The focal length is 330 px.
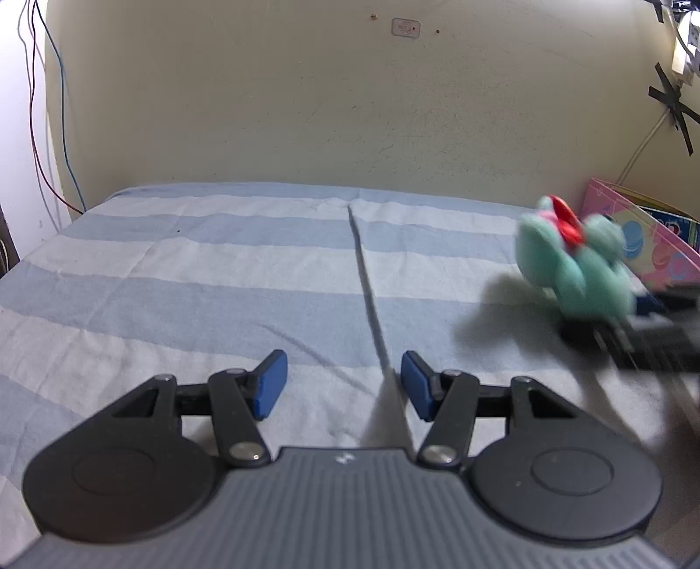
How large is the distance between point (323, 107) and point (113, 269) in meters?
0.290

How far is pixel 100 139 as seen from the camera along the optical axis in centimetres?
35.2

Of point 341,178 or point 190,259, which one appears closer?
point 190,259

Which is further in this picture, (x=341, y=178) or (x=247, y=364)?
(x=341, y=178)

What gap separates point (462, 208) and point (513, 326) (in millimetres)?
211

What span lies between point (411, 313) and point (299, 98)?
295mm

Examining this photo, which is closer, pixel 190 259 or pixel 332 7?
pixel 190 259

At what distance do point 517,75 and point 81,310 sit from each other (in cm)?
51.3

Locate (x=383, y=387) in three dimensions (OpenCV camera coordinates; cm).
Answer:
(2.0, 5.2, 15.5)

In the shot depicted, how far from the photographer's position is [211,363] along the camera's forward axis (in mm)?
161

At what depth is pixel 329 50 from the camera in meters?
0.309

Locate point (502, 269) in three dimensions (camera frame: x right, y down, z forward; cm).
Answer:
(13.3, -1.1, 25.1)

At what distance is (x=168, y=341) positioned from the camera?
6.71 inches

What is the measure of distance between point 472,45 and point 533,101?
0.361 feet

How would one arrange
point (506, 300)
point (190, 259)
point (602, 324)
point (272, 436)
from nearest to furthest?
point (272, 436) < point (602, 324) < point (506, 300) < point (190, 259)

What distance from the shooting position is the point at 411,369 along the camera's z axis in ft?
0.423

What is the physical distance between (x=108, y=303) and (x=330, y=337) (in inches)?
6.36

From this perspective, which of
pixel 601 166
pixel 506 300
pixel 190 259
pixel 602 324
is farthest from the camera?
pixel 601 166

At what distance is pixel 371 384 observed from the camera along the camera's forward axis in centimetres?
15.7

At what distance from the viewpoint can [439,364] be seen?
0.169 m

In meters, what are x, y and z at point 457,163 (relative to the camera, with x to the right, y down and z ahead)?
(0.149, -0.154, 0.386)

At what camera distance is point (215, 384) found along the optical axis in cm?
9.1

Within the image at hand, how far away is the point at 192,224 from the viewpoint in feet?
0.966
